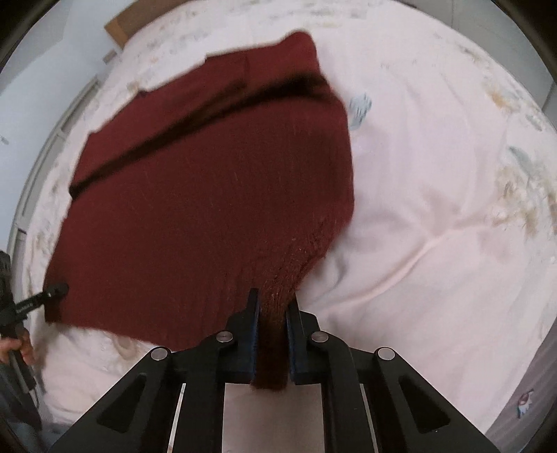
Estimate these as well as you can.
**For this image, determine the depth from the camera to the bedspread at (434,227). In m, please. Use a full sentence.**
In camera coordinates, the bedspread at (434,227) has a depth of 0.129m.

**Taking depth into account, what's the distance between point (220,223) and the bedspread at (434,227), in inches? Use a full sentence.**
The straight-line distance between point (220,223) and the bedspread at (434,227) is 6.7in.

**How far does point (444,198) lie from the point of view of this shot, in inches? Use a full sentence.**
Point (444,198) has a depth from the camera of 5.2in.

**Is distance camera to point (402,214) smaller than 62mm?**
Nope.

